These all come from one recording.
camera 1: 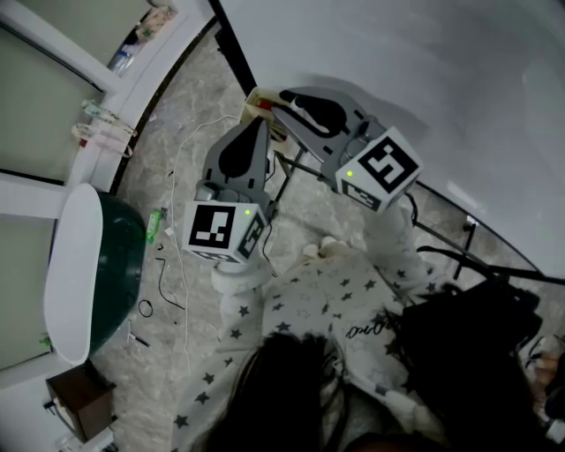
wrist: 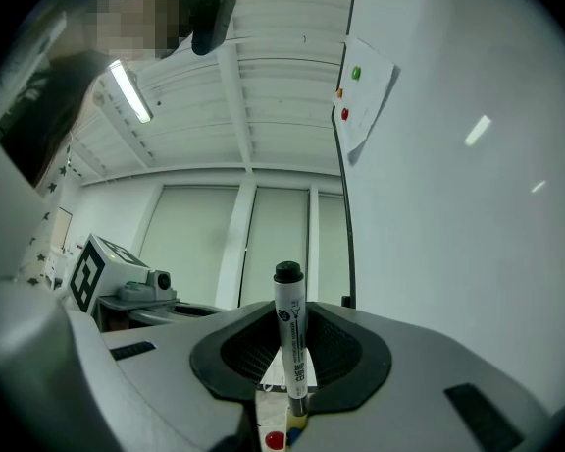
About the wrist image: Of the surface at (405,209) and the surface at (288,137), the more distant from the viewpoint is the surface at (288,137).
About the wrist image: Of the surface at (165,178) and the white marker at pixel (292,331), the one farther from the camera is the surface at (165,178).
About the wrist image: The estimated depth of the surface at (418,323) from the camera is 87 mm.
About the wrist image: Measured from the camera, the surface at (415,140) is 99 mm away.
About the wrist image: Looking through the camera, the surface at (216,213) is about 2081 mm away.
